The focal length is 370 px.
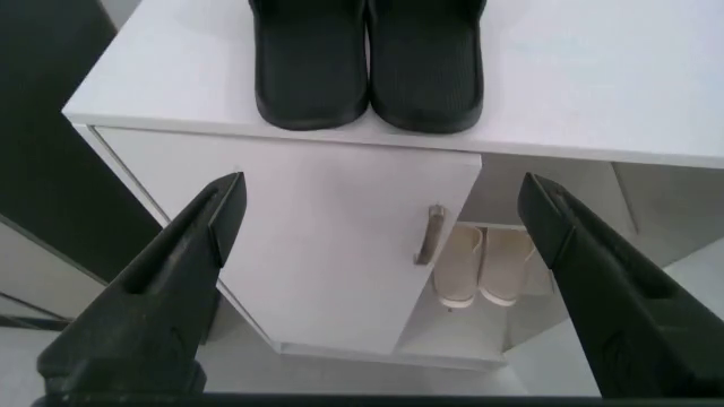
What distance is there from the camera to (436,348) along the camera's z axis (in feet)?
2.662

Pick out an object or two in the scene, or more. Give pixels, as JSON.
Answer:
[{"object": "metal bar handle", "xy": [430, 235]}]

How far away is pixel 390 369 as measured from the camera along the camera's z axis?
896mm
